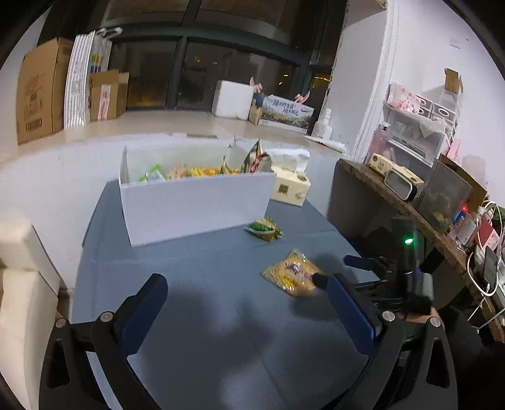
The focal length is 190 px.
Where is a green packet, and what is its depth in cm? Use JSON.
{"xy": [264, 228], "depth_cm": 36.9}
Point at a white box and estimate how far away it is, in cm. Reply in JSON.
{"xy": [160, 211], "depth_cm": 28.5}
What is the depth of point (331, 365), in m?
0.20
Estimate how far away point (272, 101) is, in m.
0.78
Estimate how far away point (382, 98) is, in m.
0.59
